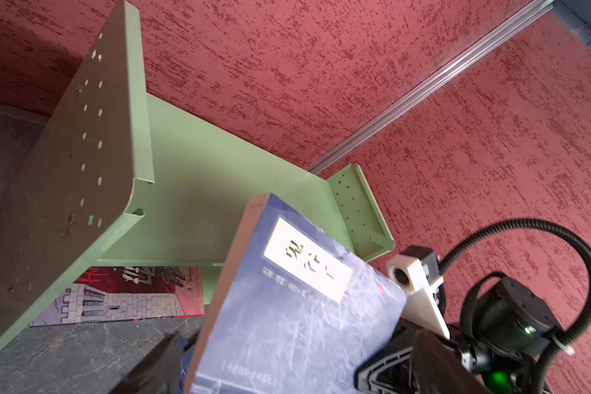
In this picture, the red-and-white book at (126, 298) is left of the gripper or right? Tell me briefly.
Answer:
From what I can see, left.
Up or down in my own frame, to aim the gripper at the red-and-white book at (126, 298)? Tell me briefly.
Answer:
Move the gripper down.
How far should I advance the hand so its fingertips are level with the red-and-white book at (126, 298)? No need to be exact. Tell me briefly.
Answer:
Roughly 186 mm.
